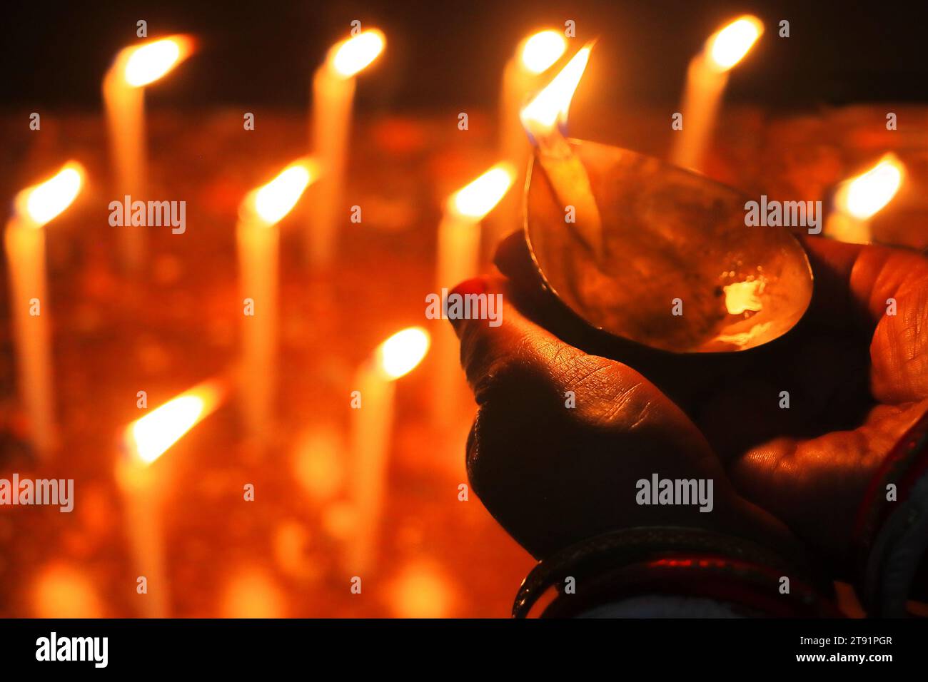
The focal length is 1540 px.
delta depth pixel (221, 566) vs the dark bangle at (674, 574)? A rough figure will do.
19 centimetres
Which has more distance from the camera: pixel (433, 518) or pixel (744, 252)?
pixel (433, 518)
Which is the more faraway one, pixel (874, 504) or the blurred candle in background at (263, 286)?
the blurred candle in background at (263, 286)
Kindly provide the distance between the candle flame at (170, 421) and the dark bangle at (674, 574). A rough figure will do.
22 centimetres
Camera-to-candle flame at (170, 421) range? A rough figure will do.
52 centimetres
Any idea how far pixel (221, 566) is from the blurred candle in background at (263, 286)? A rough figure will do.
11 centimetres
